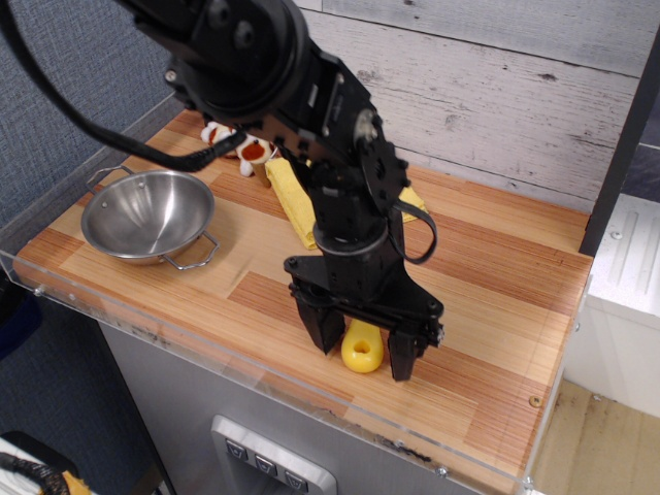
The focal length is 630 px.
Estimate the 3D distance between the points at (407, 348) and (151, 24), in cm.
23.0
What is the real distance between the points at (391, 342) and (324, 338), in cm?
5.7
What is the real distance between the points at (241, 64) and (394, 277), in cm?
19.4
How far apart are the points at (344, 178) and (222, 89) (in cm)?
11.0
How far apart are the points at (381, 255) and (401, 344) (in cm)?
5.4
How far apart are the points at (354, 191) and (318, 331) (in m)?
0.126
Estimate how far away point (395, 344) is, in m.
0.358
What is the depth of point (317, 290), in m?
0.383
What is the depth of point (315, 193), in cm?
30.8
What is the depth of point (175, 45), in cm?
19.0
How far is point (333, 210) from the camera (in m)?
0.311
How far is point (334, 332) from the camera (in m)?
0.412
